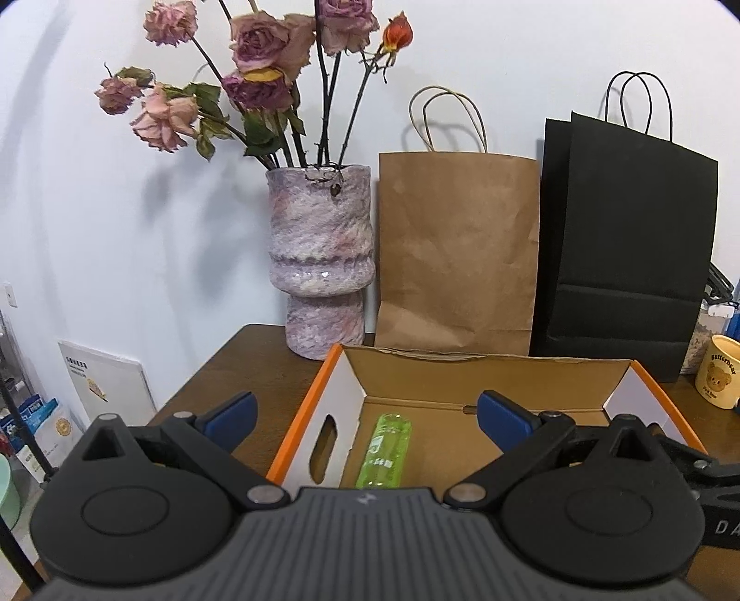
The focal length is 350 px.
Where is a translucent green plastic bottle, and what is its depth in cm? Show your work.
Location: (384, 450)
Edges: (367, 448), (405, 460)
Span in the image = sqrt((405 - 367)^2 + (460 - 448)^2) = 40 px
Physical span: about 3.1 cm
Distance from the camera = focal length * physical span / span in the image = 350 * 3.1 / 40 = 27.1 cm
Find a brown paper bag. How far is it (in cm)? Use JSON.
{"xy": [457, 250], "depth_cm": 40.4}
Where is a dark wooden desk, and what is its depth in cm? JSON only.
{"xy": [241, 364], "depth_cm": 43.0}
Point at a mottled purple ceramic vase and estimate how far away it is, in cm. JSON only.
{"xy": [321, 259], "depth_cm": 37.3}
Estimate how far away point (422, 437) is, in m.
0.311
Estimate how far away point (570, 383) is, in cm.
31.6
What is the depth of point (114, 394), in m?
0.742
